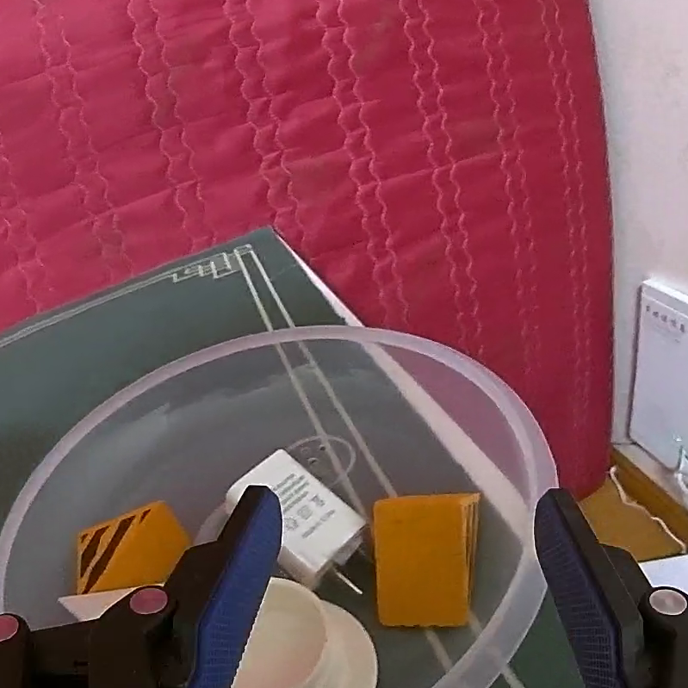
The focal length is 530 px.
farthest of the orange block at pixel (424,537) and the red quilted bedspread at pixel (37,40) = The red quilted bedspread
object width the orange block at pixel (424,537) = 32 mm
